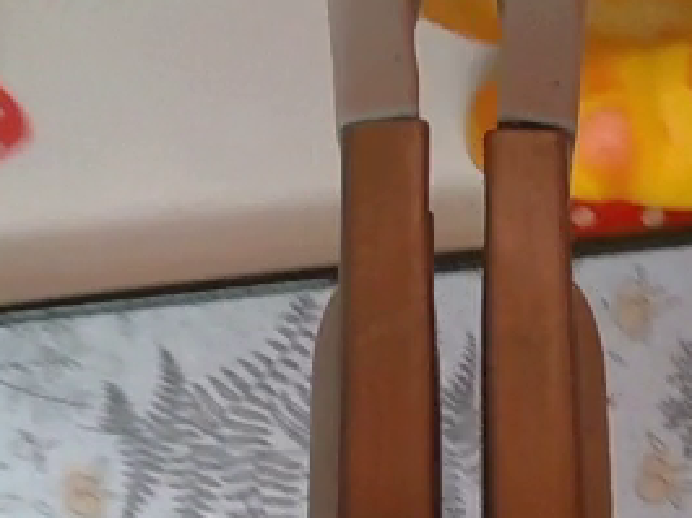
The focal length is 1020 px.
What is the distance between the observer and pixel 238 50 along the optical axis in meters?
0.290

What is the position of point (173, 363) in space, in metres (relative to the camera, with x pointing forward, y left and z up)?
(0.305, 0.051, -0.031)

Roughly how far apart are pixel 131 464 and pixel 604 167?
16.4cm

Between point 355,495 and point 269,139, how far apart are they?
8.99 inches

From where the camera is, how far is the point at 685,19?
24.0 centimetres

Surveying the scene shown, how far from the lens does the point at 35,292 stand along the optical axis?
0.951 ft

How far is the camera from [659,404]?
1.039ft

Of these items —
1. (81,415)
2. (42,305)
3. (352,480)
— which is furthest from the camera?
(81,415)

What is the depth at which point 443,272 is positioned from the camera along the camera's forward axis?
289mm

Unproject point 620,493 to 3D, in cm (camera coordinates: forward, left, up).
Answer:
(32.0, -9.0, -7.7)

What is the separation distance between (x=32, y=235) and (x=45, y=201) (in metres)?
0.010

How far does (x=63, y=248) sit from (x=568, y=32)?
23.0 cm

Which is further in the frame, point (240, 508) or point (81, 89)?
point (240, 508)

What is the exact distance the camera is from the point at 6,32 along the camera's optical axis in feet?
0.938

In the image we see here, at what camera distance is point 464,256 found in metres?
0.289

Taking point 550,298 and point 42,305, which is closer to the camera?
point 550,298

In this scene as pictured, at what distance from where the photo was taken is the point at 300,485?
12.35 inches

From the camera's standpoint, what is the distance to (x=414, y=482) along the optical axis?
72 millimetres

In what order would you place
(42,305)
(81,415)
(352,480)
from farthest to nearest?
(81,415), (42,305), (352,480)

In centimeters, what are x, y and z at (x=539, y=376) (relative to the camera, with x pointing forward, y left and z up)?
(7.5, -1.5, -0.9)

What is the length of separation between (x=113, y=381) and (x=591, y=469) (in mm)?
248

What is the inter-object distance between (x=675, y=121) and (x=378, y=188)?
20.2 centimetres
